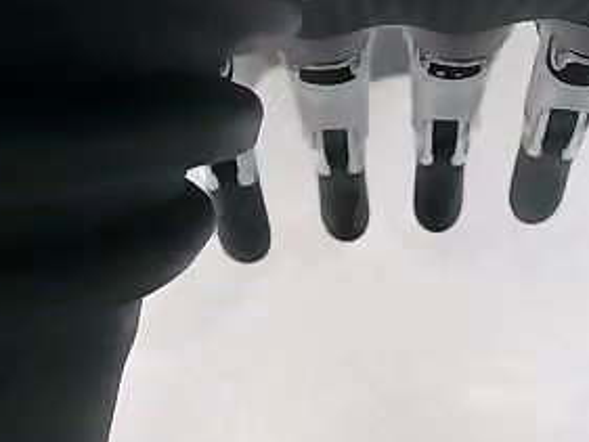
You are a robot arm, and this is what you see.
(1) Distance of pixel <560, 275> from camera < 20 cm?
1) No
2) Yes
Solution: 1
(2) What depth would a depth sensor at the camera report for pixel <451, 350>?
1) 27.6 cm
2) 122.2 cm
3) 58.1 cm
4) 13.1 cm
Solution: 3
(3) Depth-wise, which is further back, pixel <487, 352> or pixel <181, 392>?
1) pixel <487, 352>
2) pixel <181, 392>
Solution: 2
(4) What's the depth of pixel <447, 438> in this frame?
1) 55.7 cm
2) 105.7 cm
Solution: 1
(5) From the camera, how far is pixel <543, 267>?
1) 37.9 cm
2) 83.2 cm
3) 56.1 cm
Solution: 3
(6) Pixel <506, 306> is how far from the camera?
1) 87.1 cm
2) 56.8 cm
3) 204.8 cm
4) 133.5 cm
Solution: 2
(7) What's the straight distance from pixel <487, 352> over to pixel <451, 350>?
1) 7.3 cm
2) 33.0 cm
3) 15.5 cm
4) 3.4 cm
Solution: 4
(8) Estimate how far pixel <181, 392> lies from pixel <506, 306> in the physical scene.
1) 36.6 cm
2) 19.5 cm
Solution: 1
